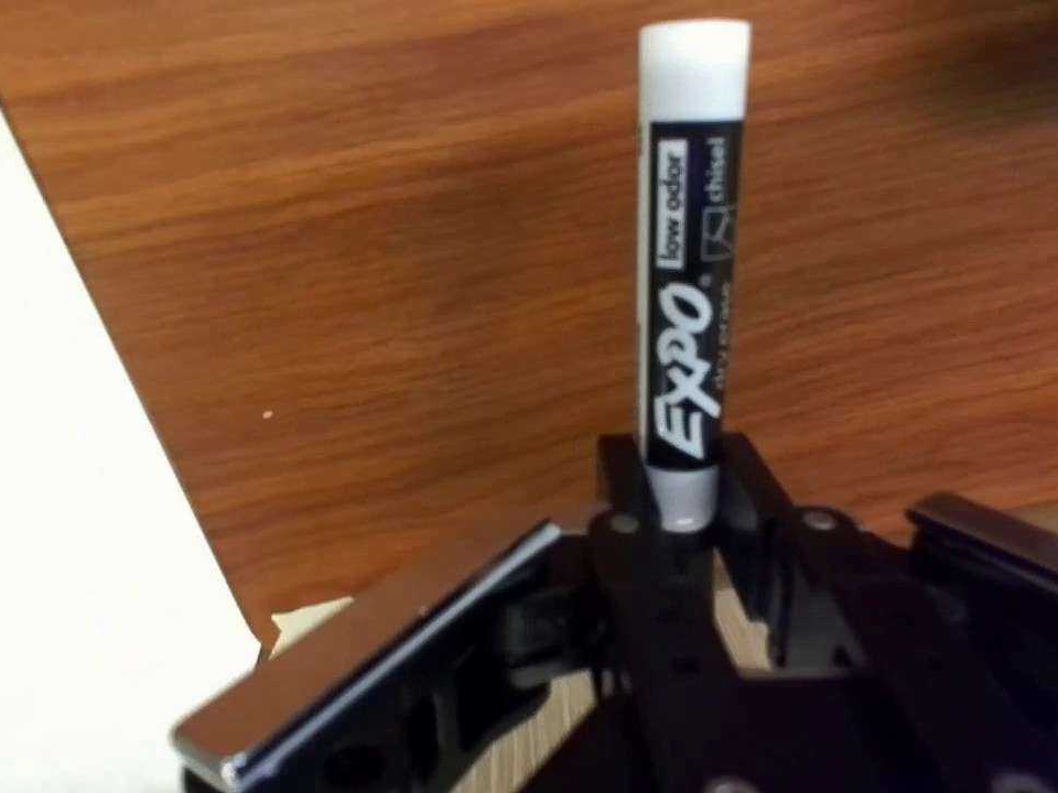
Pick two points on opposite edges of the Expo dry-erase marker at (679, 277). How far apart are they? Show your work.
True size ≈ 1.6 cm
Edges: (638, 277), (732, 277)
Size in the image = 732 − 638 = 94 px
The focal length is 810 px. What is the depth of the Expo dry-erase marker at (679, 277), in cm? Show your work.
Depth = focal length × true size / size in the image = 810 × 1.6 / 94 = 13.8 cm
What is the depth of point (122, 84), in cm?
19.2
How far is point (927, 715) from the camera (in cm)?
7.8
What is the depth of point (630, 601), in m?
0.101
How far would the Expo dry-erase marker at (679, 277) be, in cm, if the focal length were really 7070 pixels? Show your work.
Depth = focal length × true size / size in the image = 7070 × 1.6 / 94 = 120.3 cm
